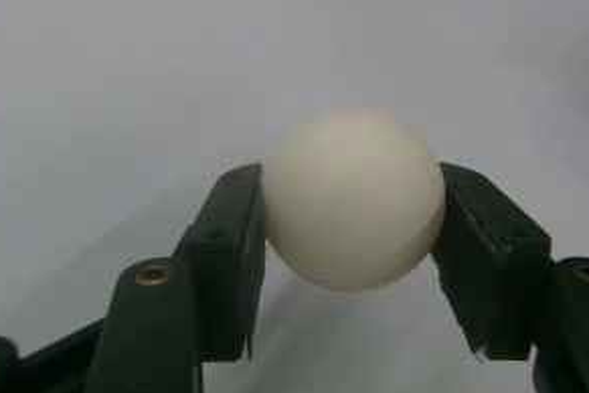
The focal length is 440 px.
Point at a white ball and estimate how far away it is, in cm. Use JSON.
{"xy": [351, 177], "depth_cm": 6.9}
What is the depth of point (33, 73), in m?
0.180
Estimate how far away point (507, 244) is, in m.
0.068
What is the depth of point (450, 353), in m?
0.140
